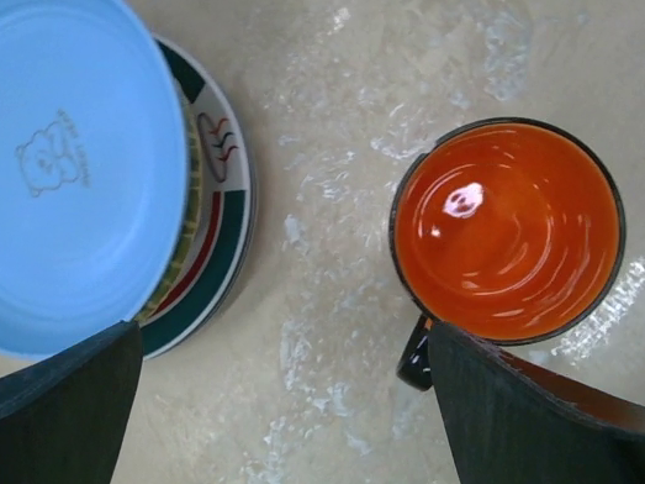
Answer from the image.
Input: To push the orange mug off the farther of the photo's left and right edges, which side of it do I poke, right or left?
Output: right
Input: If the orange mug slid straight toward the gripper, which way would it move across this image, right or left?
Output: left
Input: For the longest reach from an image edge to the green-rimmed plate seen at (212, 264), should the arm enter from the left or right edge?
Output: right
